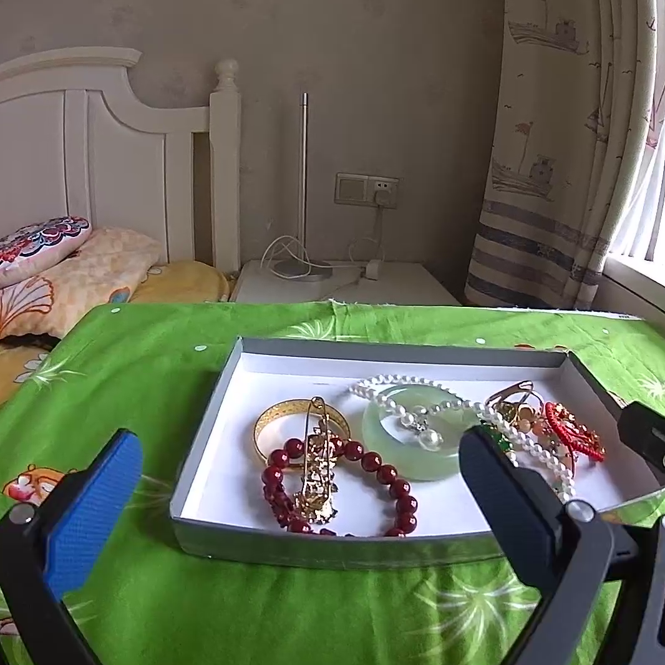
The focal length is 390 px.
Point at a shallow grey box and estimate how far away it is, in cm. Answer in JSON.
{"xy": [203, 537], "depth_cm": 14.6}
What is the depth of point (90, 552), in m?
0.07
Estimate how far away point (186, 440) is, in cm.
23.0
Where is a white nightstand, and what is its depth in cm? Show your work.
Location: (404, 284)
Edge pixels: (237, 281), (440, 284)
Size in pixels = √((440 − 237)² + (284 − 281)²) = 203 px
Real size ≈ 51.3 cm
Depth = focal length × real size / size in pixels = 390 × 51.3 / 203 = 98.6 cm
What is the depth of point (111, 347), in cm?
32.8
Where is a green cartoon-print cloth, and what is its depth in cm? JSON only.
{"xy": [189, 633], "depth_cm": 11.9}
